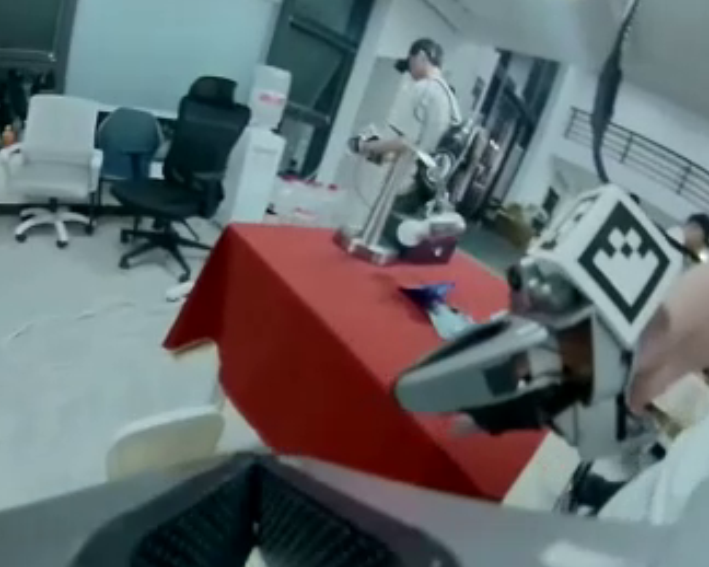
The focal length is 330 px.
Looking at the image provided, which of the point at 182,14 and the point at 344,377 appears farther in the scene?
the point at 182,14

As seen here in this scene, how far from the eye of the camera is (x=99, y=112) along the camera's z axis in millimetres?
1806

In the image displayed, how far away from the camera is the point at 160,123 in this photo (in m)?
2.21

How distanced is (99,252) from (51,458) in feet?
4.42

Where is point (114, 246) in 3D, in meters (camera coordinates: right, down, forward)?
(-1.452, -0.251, 1.665)

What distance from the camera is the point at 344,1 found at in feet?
9.47

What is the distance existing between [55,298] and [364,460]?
1545mm

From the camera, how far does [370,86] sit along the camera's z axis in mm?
3113

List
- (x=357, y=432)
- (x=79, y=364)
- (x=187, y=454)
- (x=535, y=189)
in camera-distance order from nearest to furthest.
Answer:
(x=357, y=432) → (x=187, y=454) → (x=79, y=364) → (x=535, y=189)

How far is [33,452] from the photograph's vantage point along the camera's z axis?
0.58m

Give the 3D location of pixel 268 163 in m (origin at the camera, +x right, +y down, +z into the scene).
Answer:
(-0.632, -0.946, 2.426)

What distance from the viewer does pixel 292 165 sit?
3485mm

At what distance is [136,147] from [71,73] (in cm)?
79.0

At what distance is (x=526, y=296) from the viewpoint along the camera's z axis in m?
0.23

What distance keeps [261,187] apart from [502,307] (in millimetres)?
2161

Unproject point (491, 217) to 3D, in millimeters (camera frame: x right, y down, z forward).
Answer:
(2762, -1292, 6752)

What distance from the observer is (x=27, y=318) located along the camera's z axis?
92.2 centimetres

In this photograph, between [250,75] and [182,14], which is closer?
[182,14]

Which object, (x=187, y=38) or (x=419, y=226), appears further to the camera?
(x=187, y=38)

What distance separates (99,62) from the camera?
1.63m

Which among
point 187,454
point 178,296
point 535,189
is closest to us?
point 187,454

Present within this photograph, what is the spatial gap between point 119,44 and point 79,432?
8.429 feet

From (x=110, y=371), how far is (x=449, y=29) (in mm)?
4820
